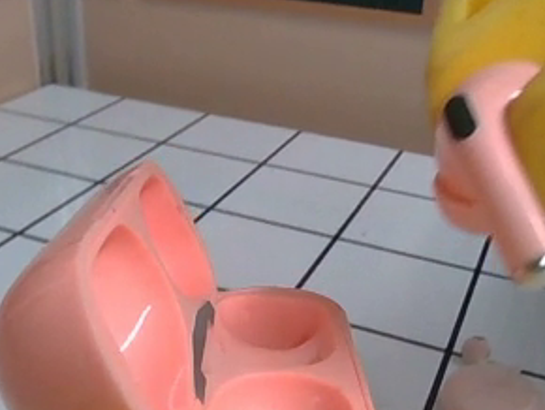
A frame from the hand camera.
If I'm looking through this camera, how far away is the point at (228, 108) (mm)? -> 826 millimeters
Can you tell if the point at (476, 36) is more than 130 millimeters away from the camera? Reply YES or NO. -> NO
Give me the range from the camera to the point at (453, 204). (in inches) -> 3.6 inches
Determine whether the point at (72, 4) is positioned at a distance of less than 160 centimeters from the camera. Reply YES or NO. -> YES
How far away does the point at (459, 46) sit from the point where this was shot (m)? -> 0.100 meters
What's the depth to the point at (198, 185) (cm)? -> 60.3 centimeters
